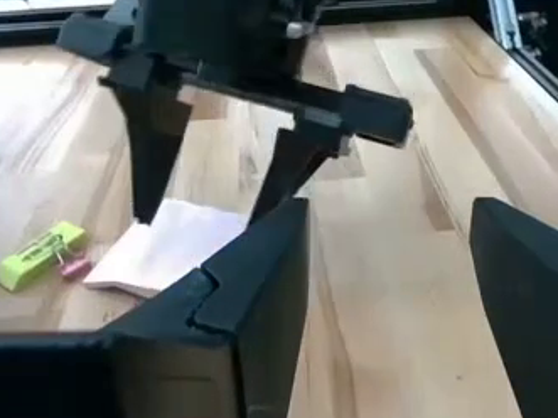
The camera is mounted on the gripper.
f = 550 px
- Which side edge of the image is the yellow eraser at pixel 26,263 not close to, left or right?
- Right.
- If the yellow eraser at pixel 26,263 is the target, which direction of camera turn would worsen the aim, left or right?
- Right.
